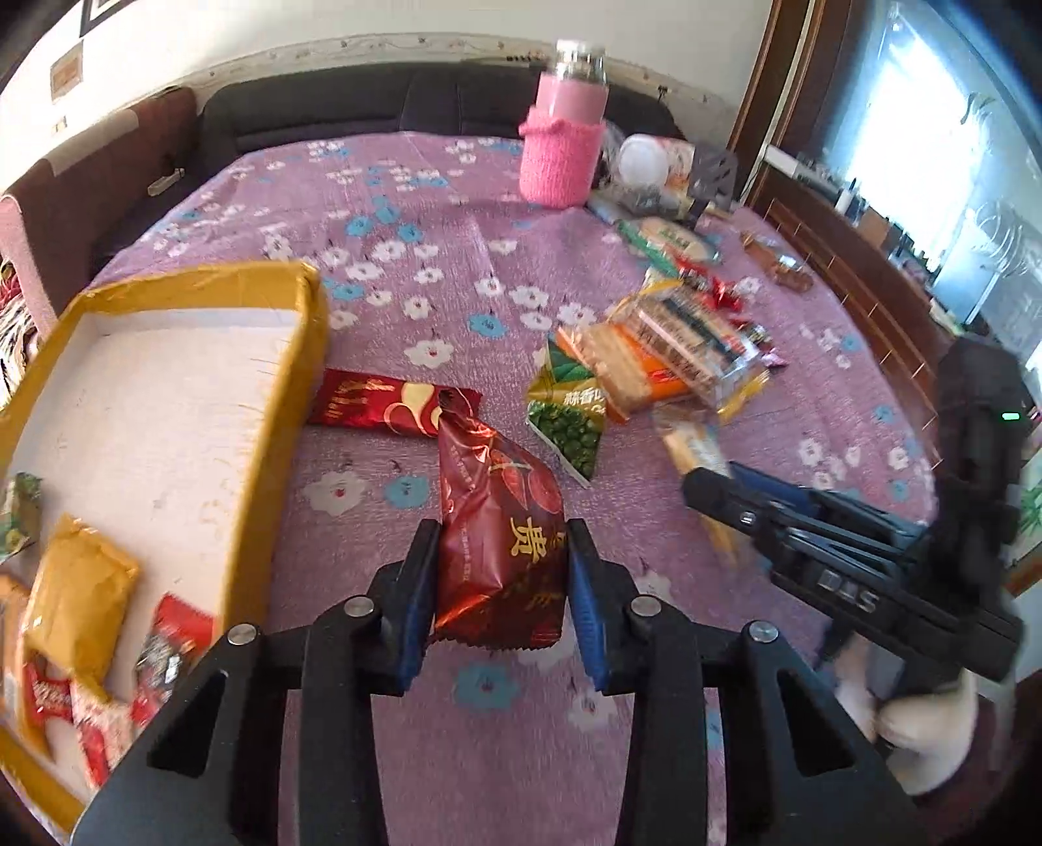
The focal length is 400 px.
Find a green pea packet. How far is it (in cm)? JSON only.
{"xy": [566, 397], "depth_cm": 17.9}
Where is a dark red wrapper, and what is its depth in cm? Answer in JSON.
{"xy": [359, 401], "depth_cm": 19.0}
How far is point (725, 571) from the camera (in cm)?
17.2
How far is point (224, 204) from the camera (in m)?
0.331
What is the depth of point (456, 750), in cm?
11.3
